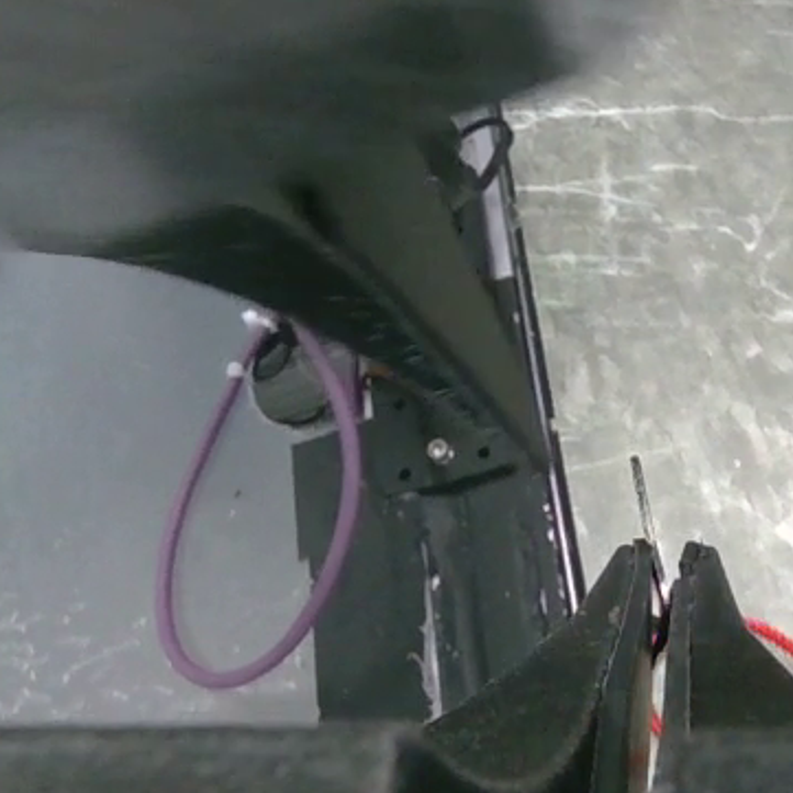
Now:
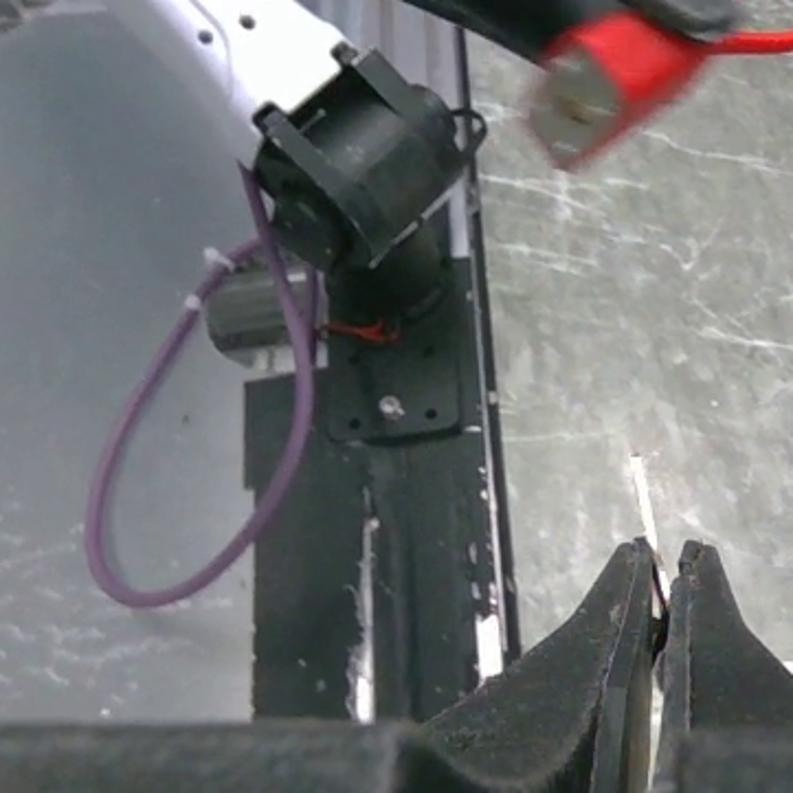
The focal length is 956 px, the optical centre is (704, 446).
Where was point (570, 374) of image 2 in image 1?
[632, 387]
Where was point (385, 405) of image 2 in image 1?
[434, 449]
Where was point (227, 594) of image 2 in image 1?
[291, 676]
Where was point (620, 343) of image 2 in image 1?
[685, 344]
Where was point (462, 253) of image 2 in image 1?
[505, 273]
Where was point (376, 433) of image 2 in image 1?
[429, 482]
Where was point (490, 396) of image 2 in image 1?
[551, 424]
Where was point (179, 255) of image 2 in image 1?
[222, 325]
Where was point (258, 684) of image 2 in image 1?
hidden
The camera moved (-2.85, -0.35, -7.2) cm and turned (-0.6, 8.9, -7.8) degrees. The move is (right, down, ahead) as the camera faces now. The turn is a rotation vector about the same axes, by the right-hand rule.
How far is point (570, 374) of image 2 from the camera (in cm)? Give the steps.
In image 1: (632, 387)
Lens distortion: small
With the camera's turn undone = (632, 387) rotated by (0.6, -8.9, 7.8) degrees = (490, 356)
Parallax in x = 490 - 570 = -80 px
Pixels from centre = 490 - 704 = -214 px
Depth = (focal length * move right - pixels from centre * move ahead) / parallax = (956 * (-2.85) - (-214) * (-7.2)) / (-80) = (-2724.6 - 1540.8) / (-80) = -4265.4 / (-80) = 53.3 cm
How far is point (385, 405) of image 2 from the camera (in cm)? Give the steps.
In image 1: (434, 449)
Lens distortion: small
With the camera's turn undone = (434, 449) rotated by (0.6, -8.9, 7.8) degrees = (268, 390)
Parallax in x = 268 - 385 = -117 px
Pixels from centre = 268 - 704 = -436 px
Depth = (focal length * move right - pixels from centre * move ahead) / parallax = (956 * (-2.85) - (-436) * (-7.2)) / (-117) = (-2724.6 - 3139.2) / (-117) = -5863.8 / (-117) = 50.1 cm
